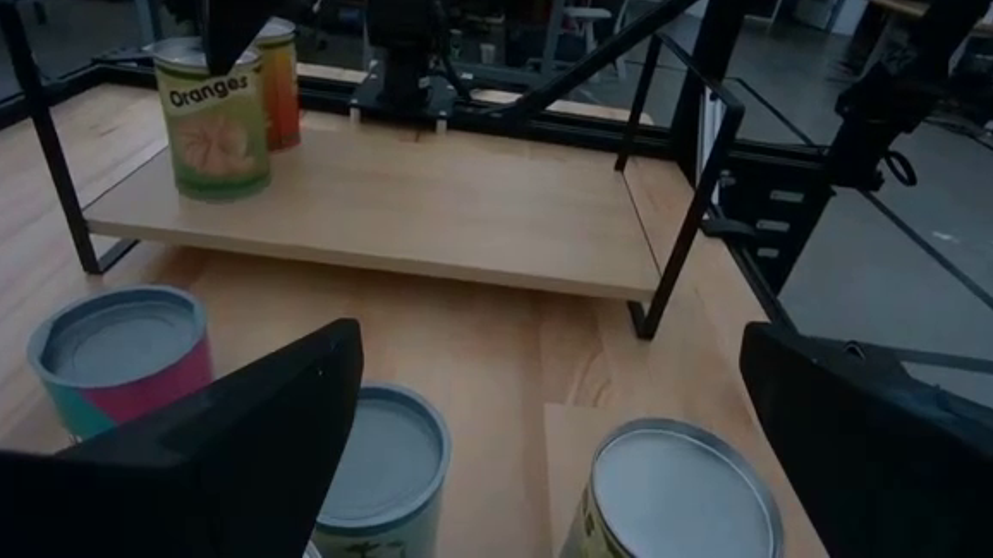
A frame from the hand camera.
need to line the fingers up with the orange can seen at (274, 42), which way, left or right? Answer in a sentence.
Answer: Compared with the jaws, the orange can seen at (274, 42) is off to the left.
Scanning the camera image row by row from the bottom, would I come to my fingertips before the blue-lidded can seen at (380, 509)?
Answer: Nope.
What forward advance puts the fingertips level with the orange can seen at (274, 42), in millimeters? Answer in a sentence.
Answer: The axial distance from the jaws to the orange can seen at (274, 42) is 362 millimeters.
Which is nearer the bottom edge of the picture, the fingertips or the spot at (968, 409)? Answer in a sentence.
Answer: The spot at (968, 409) is nearer the bottom of the picture than the fingertips.
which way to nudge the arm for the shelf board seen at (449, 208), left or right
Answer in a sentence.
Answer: Compared with the jaws, the shelf board seen at (449, 208) is off to the left.
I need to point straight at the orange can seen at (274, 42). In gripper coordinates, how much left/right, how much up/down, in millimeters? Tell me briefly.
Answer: The gripper should go 196 millimeters left and 64 millimeters up.
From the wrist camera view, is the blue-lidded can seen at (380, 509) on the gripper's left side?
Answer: Yep.
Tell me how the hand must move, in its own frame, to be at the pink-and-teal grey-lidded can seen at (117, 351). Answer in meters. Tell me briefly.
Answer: Move 0.180 meters left, 0.064 meters down and 0.111 meters forward.
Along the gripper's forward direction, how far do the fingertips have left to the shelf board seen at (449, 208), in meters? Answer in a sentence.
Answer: The gripper's remaining advance to be level with the shelf board seen at (449, 208) is 0.332 meters.
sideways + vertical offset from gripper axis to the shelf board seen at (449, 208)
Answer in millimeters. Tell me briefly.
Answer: Move 61 millimeters left and 61 millimeters down.
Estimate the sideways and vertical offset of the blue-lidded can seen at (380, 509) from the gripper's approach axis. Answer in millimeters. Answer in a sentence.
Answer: It's 52 millimeters left and 80 millimeters down in the gripper's frame.
